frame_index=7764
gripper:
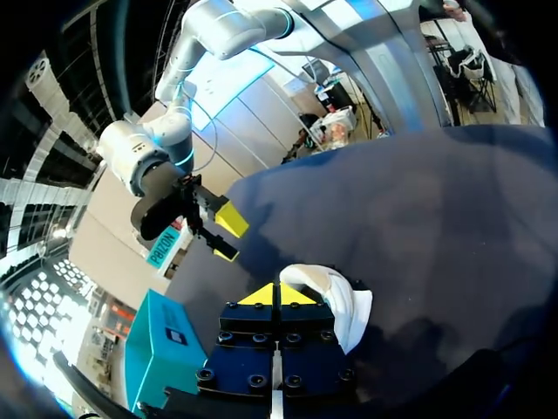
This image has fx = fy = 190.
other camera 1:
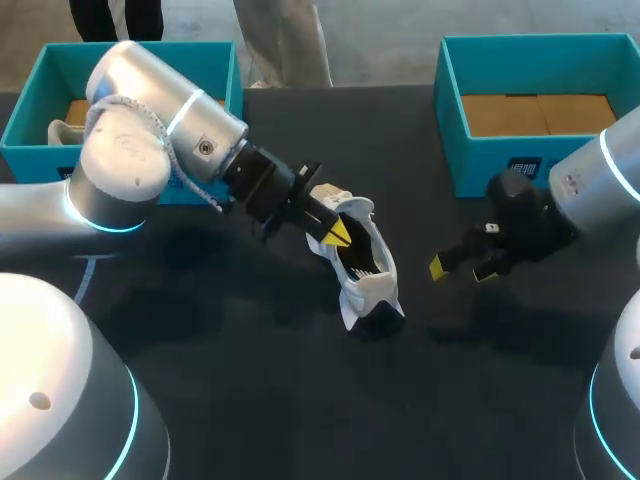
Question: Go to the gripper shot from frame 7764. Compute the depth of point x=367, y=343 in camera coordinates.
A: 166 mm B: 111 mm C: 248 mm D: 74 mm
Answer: A: 166 mm

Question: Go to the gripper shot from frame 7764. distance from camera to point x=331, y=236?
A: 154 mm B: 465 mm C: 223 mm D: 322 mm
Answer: D: 322 mm

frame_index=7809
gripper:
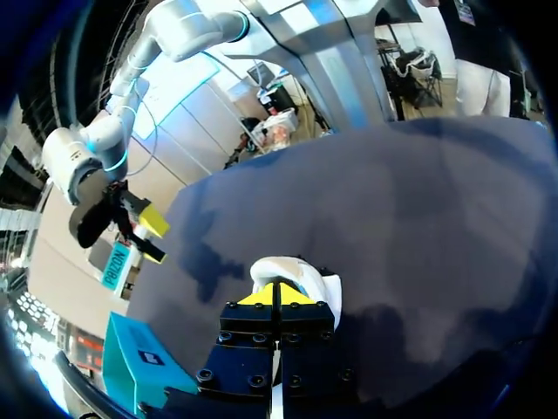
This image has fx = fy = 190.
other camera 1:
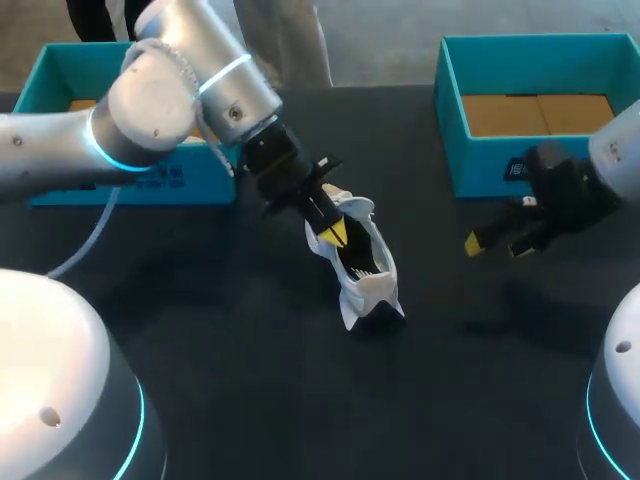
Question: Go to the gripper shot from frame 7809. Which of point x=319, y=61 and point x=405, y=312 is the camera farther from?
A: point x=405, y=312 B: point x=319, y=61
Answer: B: point x=319, y=61

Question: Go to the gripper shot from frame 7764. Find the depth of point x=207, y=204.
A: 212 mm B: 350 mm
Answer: A: 212 mm

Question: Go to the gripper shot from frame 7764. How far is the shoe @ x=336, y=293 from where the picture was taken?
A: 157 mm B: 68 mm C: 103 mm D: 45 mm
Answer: A: 157 mm

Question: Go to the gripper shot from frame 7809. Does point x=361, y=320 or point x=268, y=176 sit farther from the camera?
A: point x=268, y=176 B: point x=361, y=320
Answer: A: point x=268, y=176

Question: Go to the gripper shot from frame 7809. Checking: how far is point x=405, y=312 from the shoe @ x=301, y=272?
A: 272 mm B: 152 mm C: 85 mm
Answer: B: 152 mm

